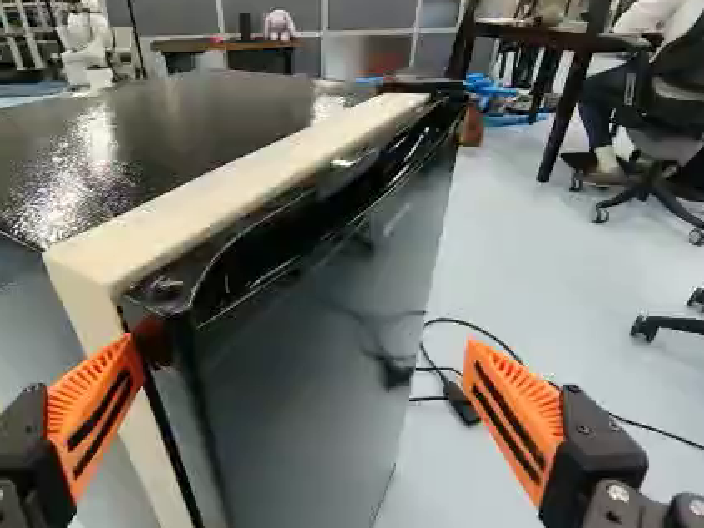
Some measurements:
Which is nearest the camera out of the spot at 59,317 and the door at 308,415? Tell me briefly. Answer: The closer one is the spot at 59,317.
Give me the depth of the spot at 89,265. Answer in inches. Tell me briefly. Answer: Estimated at 6.1 inches.
i need the depth for the spot at 368,72
Answer in inches. Tell me briefly. Answer: 140.0 inches or so.
Which of the spot at 170,105 and the spot at 250,437 is at the front, depth-wise? Tell me briefly. Answer: That's the spot at 250,437.
Is the spot at 0,177 nearer to the camera than the spot at 395,95, or the other way round? Tell me briefly. Answer: Should be the spot at 0,177.
How much is the distance from the spot at 170,105 to the door at 308,415 (inches)? Tell me briefly. Answer: Looks like 12.9 inches.
Could you tell me how far apart the spot at 0,177 and the spot at 250,437 really are (inches)? Tell me briefly. Answer: They're about 8.9 inches apart.
